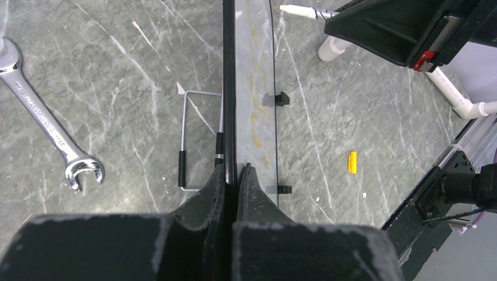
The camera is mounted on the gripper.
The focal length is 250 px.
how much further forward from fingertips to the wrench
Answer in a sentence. I'd say 102 mm.
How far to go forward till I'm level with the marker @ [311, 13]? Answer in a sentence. I'd say 166 mm.
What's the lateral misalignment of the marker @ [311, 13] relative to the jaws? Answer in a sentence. I'd say 65 mm to the right.
